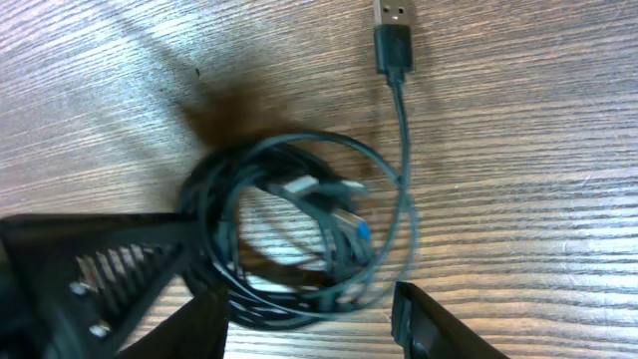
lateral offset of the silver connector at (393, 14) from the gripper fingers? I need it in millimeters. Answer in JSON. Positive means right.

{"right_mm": 31}

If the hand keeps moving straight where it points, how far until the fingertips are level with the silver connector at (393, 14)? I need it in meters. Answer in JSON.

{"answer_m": 0.074}

